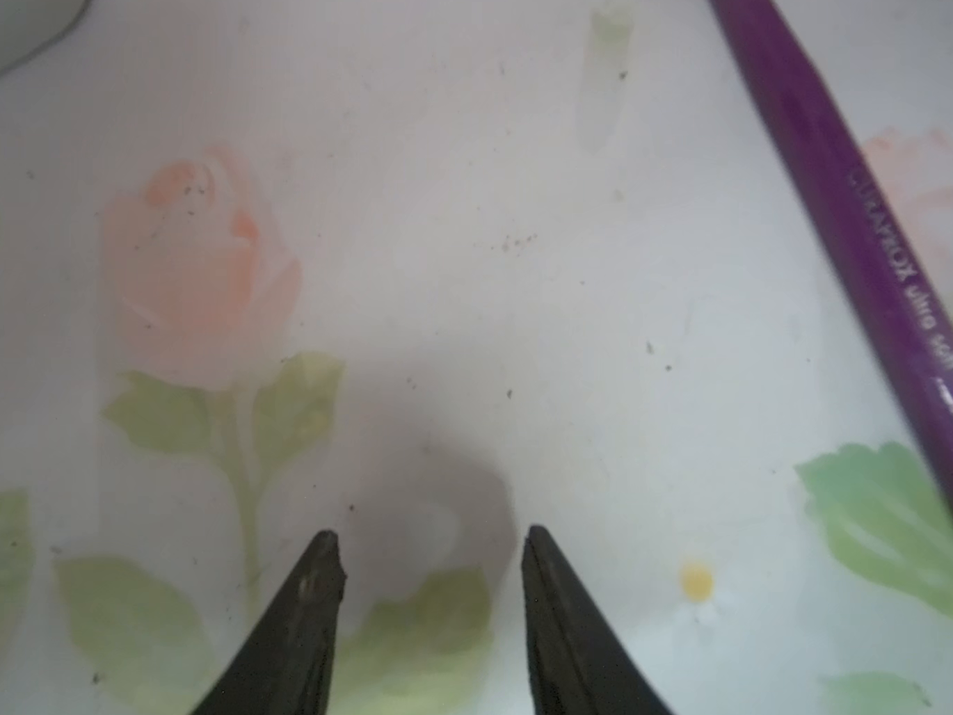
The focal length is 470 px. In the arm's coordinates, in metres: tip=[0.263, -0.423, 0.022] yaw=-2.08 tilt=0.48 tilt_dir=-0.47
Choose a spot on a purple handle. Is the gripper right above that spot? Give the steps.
Purple handle: at (924, 358)
Where the gripper would land: (436, 536)
Error right in the image ≈ 0.103 m
Error up in the image ≈ 0.038 m
Image right, in the arm's axes = (cos(yaw), sin(yaw)) = (cos(-2.08), sin(-2.08)) = (-0.487, -0.873)
Image up, in the arm's axes = (-sin(yaw), cos(yaw)) = (0.873, -0.487)
Move = error right × image right + error up × image up = 0.103 × (-0.487, -0.873) + 0.038 × (0.873, -0.487) = (-0.017, -0.108) m
Goal = tip + move = (0.263, -0.423) + (-0.017, -0.108) = (0.246, -0.531) m
Distance to move = √((-0.017)² + (-0.108)²) = 0.109 m
Lined up (within 0.02 m)? 0.109 ≥ 0.02, so no
